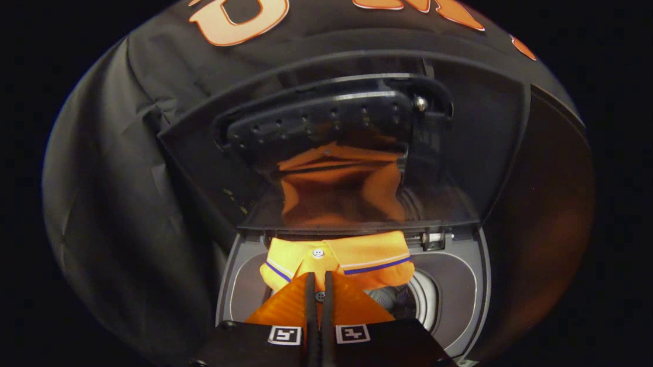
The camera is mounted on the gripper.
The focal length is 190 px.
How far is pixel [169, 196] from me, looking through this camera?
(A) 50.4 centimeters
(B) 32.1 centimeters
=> (A)
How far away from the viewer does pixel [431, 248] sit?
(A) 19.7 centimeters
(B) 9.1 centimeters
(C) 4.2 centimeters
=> (A)
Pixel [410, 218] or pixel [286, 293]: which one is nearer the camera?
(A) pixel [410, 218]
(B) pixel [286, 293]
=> (B)
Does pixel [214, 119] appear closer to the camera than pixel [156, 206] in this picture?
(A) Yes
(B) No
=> (A)
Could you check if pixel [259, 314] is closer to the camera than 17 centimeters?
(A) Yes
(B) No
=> (A)
